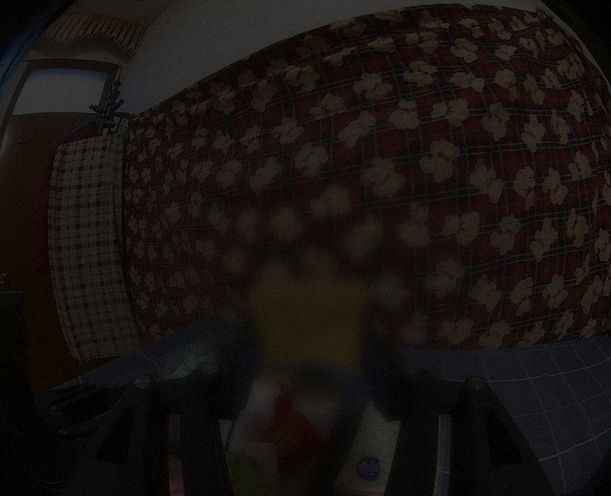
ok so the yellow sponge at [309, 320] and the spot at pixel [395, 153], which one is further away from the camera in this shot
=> spot at pixel [395, 153]
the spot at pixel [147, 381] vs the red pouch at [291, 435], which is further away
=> red pouch at [291, 435]
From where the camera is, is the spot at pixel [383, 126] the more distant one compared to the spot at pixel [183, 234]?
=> No.
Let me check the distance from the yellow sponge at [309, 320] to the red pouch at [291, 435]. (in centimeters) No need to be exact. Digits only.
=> 17
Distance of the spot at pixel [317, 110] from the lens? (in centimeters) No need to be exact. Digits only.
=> 41
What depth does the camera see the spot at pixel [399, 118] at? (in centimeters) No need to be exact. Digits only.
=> 34
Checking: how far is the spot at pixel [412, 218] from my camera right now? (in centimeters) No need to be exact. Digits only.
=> 37
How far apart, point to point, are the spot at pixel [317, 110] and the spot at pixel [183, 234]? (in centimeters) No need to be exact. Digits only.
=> 48
